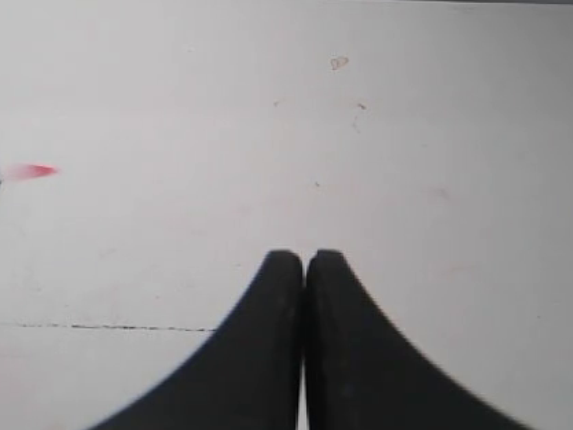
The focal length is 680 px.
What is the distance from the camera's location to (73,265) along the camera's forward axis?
36.1 centimetres

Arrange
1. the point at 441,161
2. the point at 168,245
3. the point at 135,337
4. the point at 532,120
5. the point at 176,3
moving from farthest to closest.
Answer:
the point at 176,3 → the point at 532,120 → the point at 441,161 → the point at 168,245 → the point at 135,337

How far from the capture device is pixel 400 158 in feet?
1.443

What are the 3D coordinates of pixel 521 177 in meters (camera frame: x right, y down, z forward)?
(0.149, -0.024, 0.430)

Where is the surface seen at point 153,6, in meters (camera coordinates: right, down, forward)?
(-0.120, -0.188, 0.597)

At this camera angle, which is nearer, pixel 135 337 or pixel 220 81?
pixel 135 337

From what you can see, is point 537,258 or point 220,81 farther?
point 220,81

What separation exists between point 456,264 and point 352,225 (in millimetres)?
61

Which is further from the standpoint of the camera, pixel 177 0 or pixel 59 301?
pixel 177 0

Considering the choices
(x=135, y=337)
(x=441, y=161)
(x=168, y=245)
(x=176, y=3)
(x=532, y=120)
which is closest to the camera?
(x=135, y=337)

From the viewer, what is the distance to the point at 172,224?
1.268 feet

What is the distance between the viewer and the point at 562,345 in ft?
1.095

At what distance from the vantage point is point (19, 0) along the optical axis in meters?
0.594

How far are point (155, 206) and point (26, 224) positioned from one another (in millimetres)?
70

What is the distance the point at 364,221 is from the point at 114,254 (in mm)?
141

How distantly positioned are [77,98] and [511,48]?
35.4 cm

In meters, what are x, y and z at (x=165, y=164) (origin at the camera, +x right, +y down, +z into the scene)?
(-0.076, -0.032, 0.428)

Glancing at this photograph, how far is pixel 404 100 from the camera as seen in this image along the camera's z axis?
492 millimetres

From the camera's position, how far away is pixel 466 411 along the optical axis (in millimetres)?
70

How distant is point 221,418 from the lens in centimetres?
6.8

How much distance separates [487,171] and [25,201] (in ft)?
0.927

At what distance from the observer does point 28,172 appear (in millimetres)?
417

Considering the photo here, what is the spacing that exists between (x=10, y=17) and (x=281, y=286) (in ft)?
1.819
